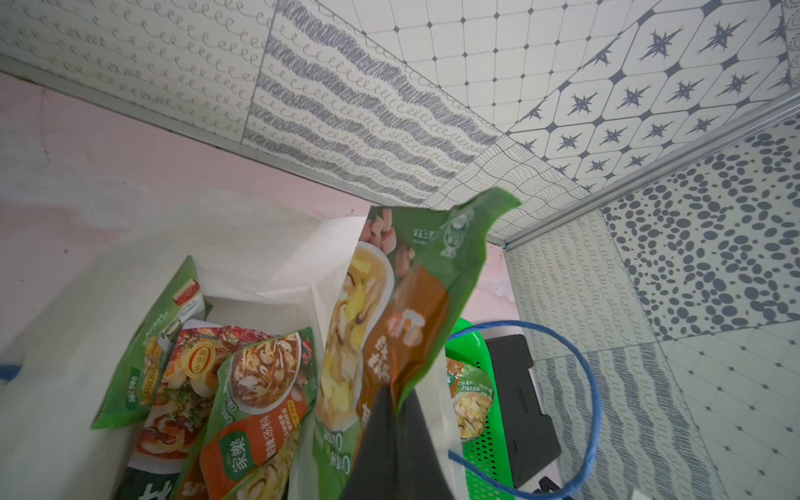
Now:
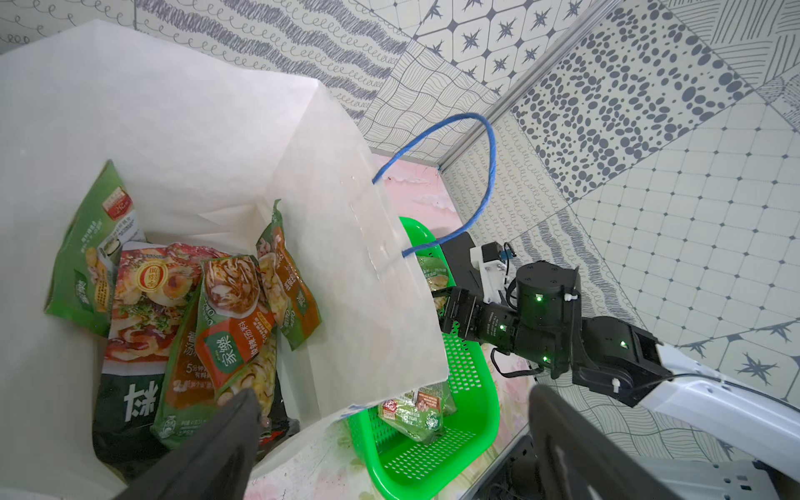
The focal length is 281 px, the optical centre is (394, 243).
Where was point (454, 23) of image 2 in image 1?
[554, 125]
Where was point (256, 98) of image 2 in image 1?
[330, 231]
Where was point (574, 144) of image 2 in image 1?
[677, 273]
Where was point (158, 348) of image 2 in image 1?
[183, 444]
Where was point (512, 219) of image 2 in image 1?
[581, 330]
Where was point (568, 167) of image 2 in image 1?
[664, 297]
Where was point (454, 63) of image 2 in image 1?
[545, 158]
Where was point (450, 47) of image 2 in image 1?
[543, 145]
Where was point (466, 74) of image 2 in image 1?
[556, 170]
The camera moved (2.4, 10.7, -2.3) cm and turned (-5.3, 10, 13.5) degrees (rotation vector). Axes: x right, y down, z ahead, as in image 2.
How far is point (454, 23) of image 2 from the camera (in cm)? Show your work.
Same point in image 1: (554, 125)
Lens distortion: small, but non-square pixels can throw off triangulation
Estimated depth ≈ 57.2 cm
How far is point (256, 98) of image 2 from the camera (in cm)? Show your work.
Same point in image 1: (330, 231)
Lens distortion: small, but non-square pixels can throw off triangulation
Estimated depth ≈ 24.9 cm
